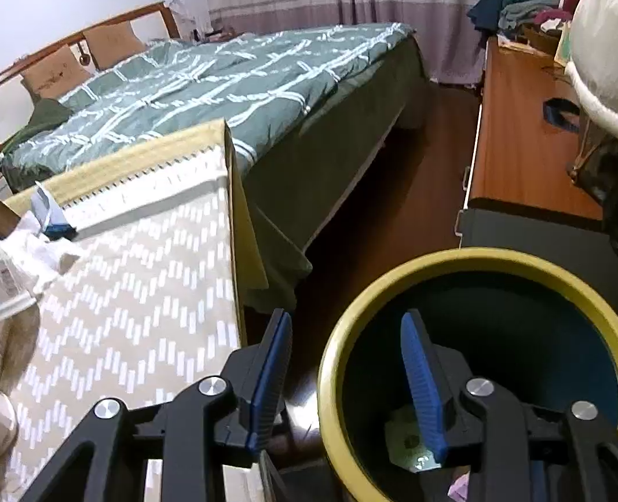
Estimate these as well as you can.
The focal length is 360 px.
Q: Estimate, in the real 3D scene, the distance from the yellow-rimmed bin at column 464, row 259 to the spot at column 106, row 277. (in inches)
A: Estimated: 11.5 inches.
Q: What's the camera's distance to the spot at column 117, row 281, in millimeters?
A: 251 millimeters.
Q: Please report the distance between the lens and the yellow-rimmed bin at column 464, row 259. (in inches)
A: It's 10.7 inches away.
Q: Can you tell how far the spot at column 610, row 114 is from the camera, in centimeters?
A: I'd say 21.6 centimeters.
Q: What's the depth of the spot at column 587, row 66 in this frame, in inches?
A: Roughly 9.3 inches.
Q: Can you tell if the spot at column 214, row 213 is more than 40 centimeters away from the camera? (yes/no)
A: no
